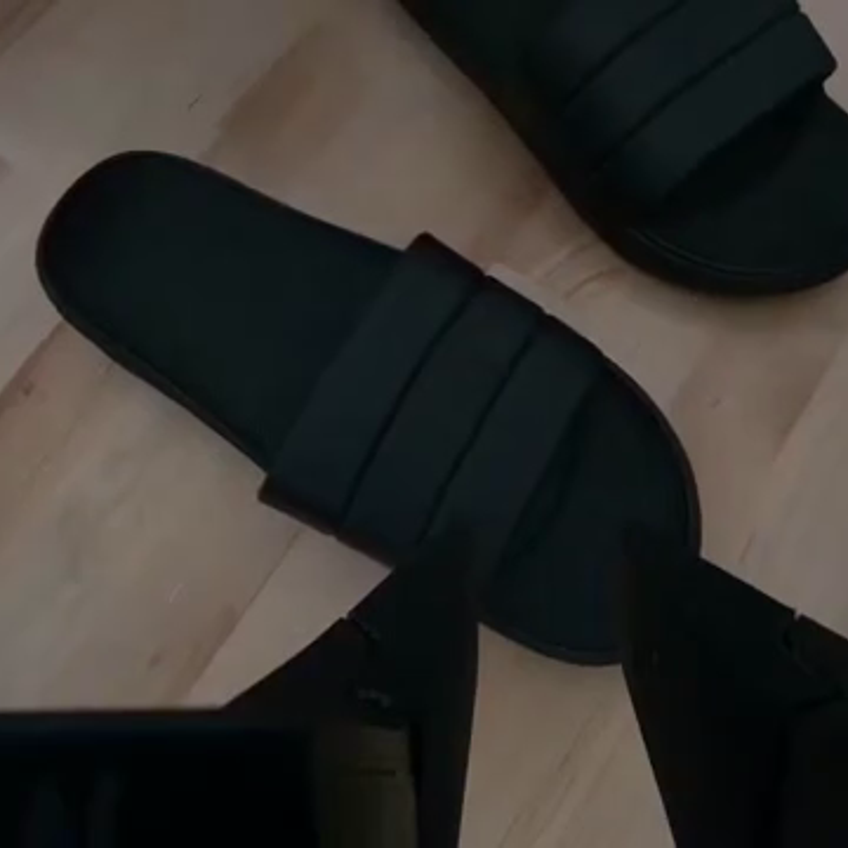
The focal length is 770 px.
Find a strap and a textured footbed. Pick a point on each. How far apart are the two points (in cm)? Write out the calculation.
Strap: at (321, 458), depth: about 23.7 cm
Textured footbed: at (217, 286), depth: about 29.0 cm
Difference in the image plane: about 8.1 cm
Depth difference = 29.0 - 23.7 = 5.3 cm
Total distance = sqrt(difference in the image plane^2 + depth difference^2) = sqrt(8.1^2 + 5.3^2) = 9.7 cm
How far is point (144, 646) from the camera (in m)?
0.288
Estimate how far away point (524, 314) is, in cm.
26.4
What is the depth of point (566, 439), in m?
0.256
